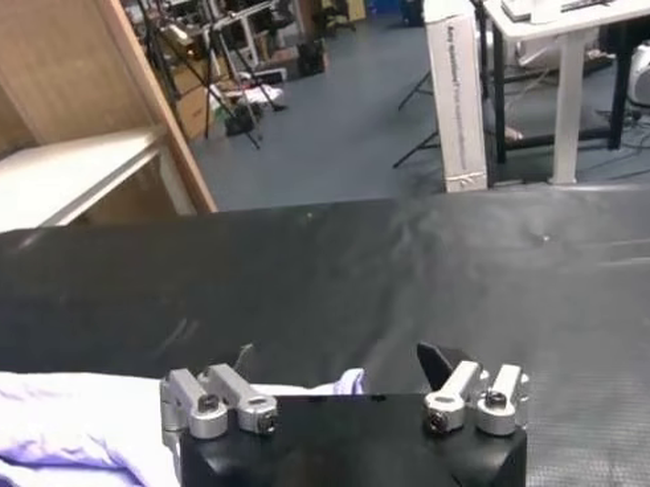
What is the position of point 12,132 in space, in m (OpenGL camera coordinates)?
(-1.430, 0.505, -1.952)

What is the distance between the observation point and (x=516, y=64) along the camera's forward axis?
3.30m

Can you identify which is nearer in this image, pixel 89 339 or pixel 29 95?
pixel 89 339

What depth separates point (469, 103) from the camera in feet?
3.76

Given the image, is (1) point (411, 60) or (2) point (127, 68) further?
(1) point (411, 60)

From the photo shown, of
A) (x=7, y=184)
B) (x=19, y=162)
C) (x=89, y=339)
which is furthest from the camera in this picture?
(x=19, y=162)

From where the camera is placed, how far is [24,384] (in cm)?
42.4

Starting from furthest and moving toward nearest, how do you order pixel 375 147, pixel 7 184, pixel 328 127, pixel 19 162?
pixel 328 127 > pixel 375 147 > pixel 19 162 > pixel 7 184

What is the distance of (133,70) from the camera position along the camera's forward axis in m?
1.47

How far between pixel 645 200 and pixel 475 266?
0.19 metres

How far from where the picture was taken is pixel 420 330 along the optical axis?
380mm

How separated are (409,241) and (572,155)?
112.3 centimetres

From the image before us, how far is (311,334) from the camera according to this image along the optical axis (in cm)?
40.7

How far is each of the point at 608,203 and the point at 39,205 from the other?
1.08m

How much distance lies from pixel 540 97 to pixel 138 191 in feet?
8.18

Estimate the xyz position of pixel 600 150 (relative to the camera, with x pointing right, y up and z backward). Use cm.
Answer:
(131.7, 44.6, -210.1)

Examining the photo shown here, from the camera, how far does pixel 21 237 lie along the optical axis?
794mm

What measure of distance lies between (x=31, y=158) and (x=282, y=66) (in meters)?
4.32

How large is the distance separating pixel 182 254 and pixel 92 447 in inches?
11.39

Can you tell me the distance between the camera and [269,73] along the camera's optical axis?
5.01 meters

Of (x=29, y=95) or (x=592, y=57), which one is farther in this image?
(x=592, y=57)

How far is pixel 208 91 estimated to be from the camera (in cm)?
384.8

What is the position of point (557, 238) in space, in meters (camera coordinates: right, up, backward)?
(0.229, 0.004, -0.431)
